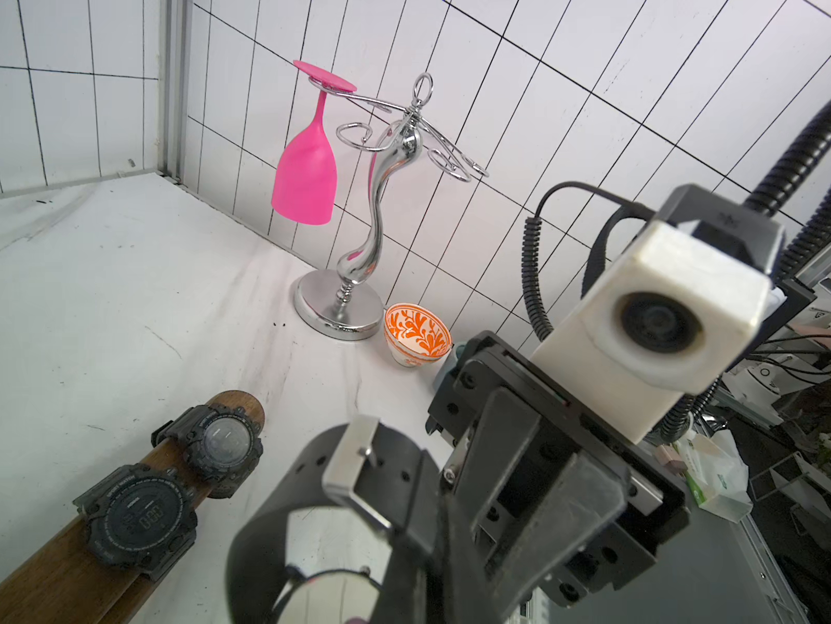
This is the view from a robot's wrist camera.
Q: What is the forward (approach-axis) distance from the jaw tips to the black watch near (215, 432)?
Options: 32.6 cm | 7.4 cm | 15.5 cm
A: 15.5 cm
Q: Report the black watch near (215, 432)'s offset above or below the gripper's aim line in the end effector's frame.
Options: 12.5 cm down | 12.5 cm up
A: 12.5 cm down
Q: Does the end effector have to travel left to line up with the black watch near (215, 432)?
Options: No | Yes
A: Yes
